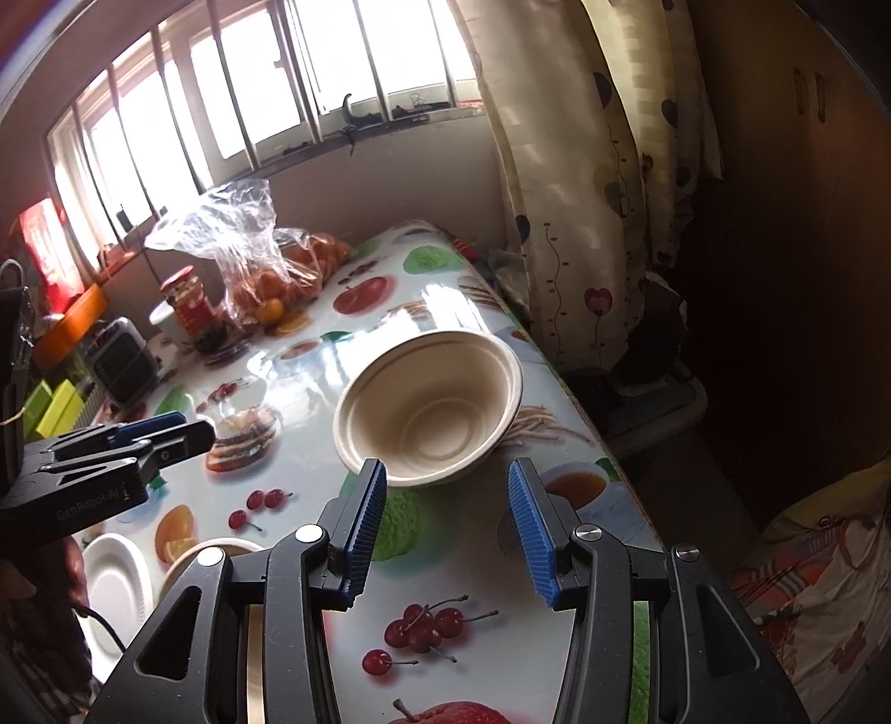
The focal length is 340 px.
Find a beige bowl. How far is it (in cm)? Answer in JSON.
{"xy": [437, 400], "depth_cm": 27.1}
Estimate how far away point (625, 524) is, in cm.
17.4
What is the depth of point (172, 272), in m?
0.59
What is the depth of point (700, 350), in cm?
66.1
